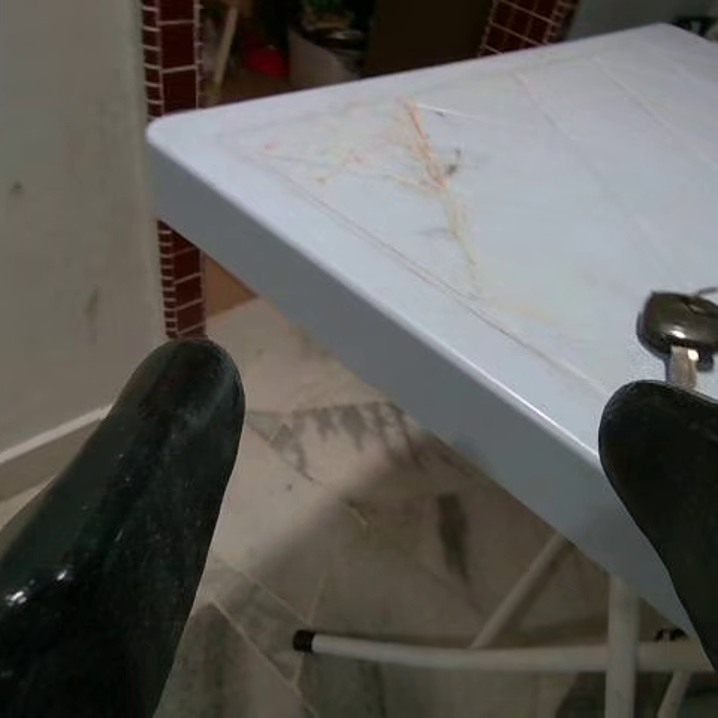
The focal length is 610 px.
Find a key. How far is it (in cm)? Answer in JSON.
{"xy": [681, 328], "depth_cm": 24.9}
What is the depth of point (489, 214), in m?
0.31
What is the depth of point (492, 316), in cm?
25.0
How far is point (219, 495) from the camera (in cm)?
9.1
